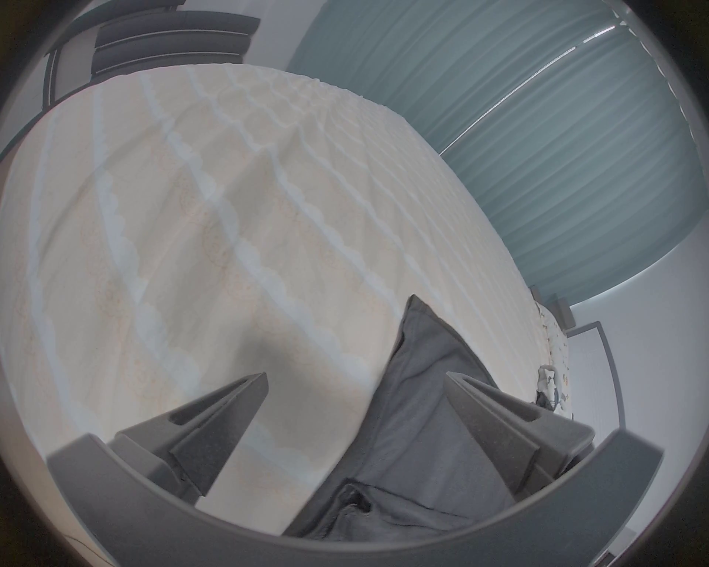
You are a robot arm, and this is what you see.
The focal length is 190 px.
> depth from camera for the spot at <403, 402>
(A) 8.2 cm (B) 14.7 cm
(B)
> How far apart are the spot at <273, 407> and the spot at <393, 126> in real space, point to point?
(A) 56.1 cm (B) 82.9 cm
(B)
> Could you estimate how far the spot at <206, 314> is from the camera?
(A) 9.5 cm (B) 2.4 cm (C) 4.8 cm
(A)
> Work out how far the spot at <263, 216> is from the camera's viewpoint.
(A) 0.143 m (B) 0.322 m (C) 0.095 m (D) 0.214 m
(A)
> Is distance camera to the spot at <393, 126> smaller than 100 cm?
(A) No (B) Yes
(B)
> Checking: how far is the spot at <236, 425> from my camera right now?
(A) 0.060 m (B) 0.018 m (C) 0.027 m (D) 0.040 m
(A)
